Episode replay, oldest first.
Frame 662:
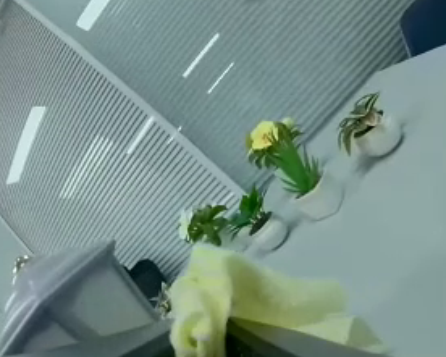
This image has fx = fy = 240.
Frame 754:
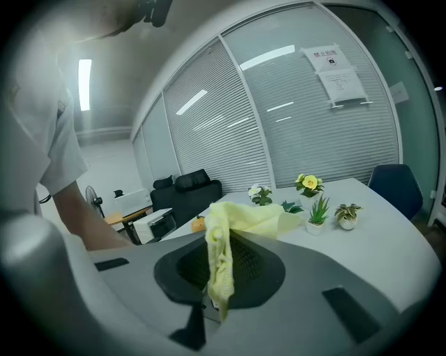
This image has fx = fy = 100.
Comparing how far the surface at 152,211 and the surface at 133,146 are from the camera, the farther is the surface at 133,146.
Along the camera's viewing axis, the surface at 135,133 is 208 centimeters out.
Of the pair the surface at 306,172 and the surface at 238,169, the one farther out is the surface at 238,169.
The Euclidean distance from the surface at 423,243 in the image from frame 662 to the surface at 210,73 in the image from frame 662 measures 79 centimeters.
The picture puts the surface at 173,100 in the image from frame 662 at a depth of 84 centimeters.
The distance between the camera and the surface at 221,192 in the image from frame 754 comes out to 96 centimeters.
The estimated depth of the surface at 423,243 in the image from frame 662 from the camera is 16 centimeters.
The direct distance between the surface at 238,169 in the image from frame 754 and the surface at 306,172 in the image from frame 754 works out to 54 centimeters.
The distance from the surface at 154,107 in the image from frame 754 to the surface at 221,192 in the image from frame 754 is 181 centimeters.
